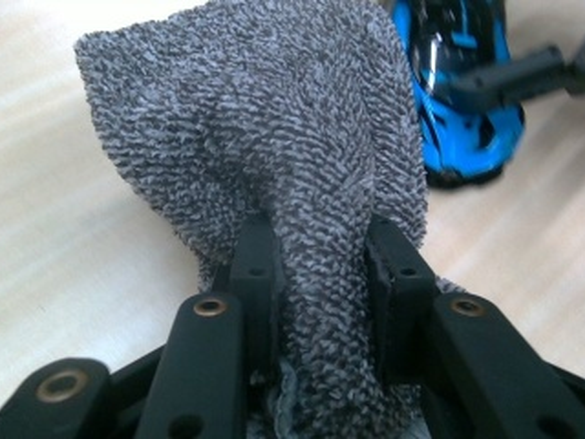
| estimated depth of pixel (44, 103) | 0.177 m |
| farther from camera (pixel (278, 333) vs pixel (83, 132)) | pixel (83, 132) |
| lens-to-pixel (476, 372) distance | 0.054 m |
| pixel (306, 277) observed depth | 0.079 m |
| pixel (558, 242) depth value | 0.197 m |
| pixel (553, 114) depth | 0.231 m |
